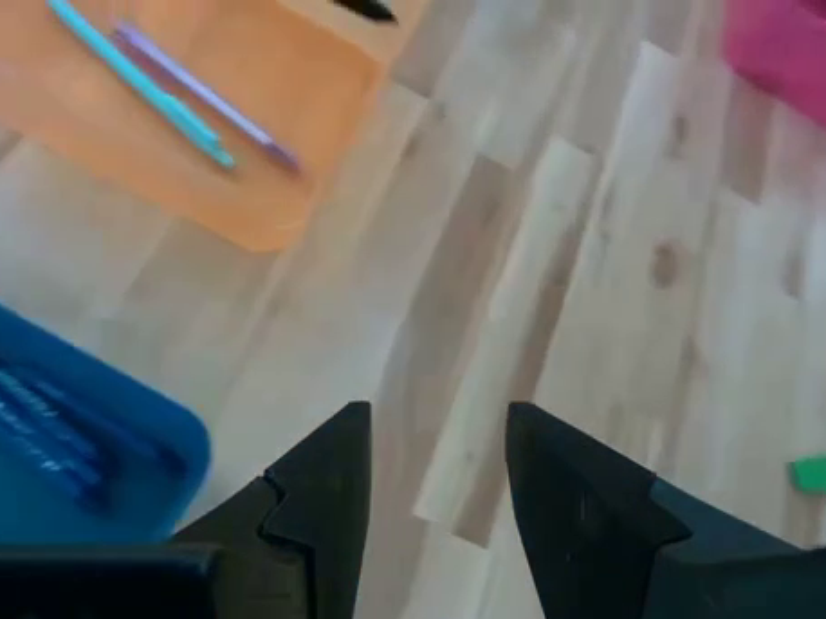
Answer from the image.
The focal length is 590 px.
Pushing the green eraser near (821, 470) in a straight line until it touches the blue pen near (193, 127): which way does the green eraser near (821, 470) travel in the camera's view, right or left?
1: left
2: right
Answer:
1
If the green eraser near (821, 470) is towed to the left on screen, is it being pulled toward the blue pen near (193, 127)?
1: no
2: yes
Answer:
2
If a waterline drawn on the image rose steadily from its bottom edge, which of the blue pen near (193, 127) or the green eraser near (821, 470) would it reach last?
1: the green eraser
2: the blue pen
Answer:
2
